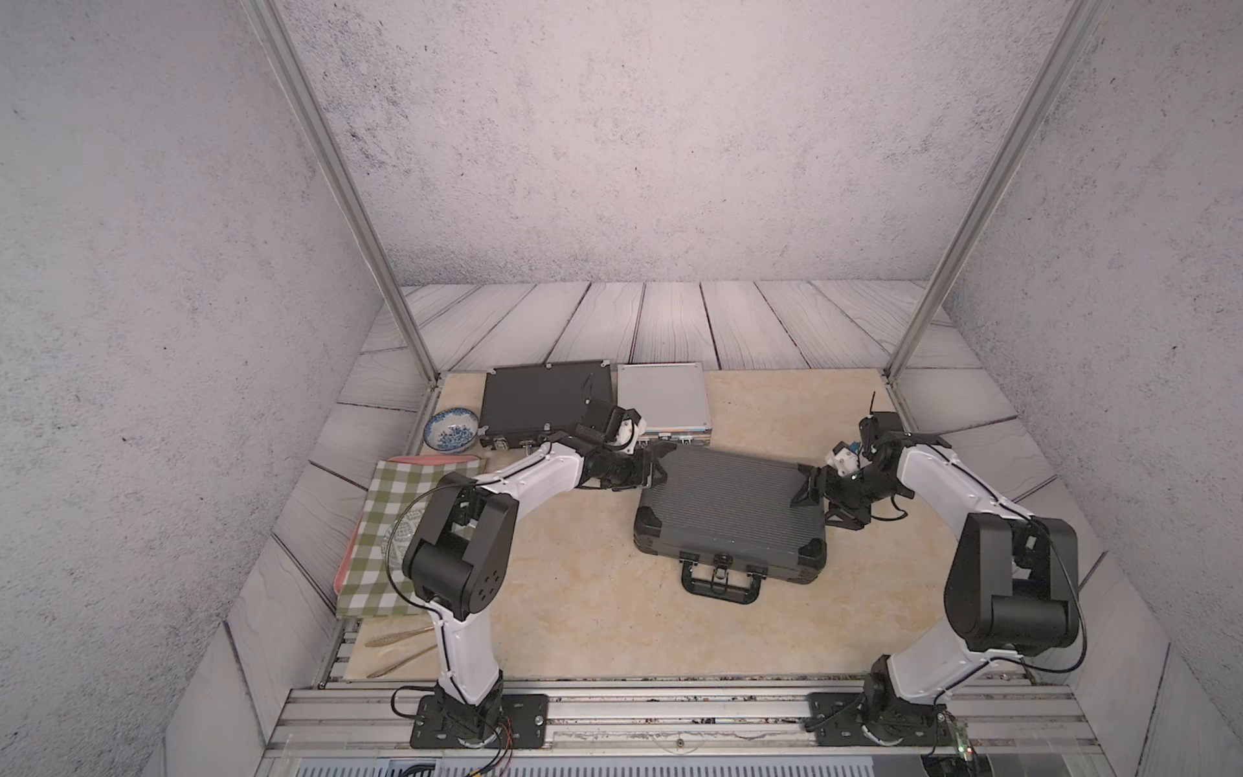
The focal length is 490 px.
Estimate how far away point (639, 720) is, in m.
0.756
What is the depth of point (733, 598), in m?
0.863
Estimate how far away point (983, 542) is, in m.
0.471
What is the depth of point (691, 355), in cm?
123.4
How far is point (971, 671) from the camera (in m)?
0.537
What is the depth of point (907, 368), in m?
1.217
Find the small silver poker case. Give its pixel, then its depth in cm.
(674, 399), 109.8 cm
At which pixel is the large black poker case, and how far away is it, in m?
(732, 522), 0.867 m
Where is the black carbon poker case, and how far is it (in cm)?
(537, 395), 112.1 cm
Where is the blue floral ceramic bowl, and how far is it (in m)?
(453, 430), 1.104 m
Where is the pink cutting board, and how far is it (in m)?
(442, 458), 1.059 m
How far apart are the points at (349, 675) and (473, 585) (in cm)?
49.6
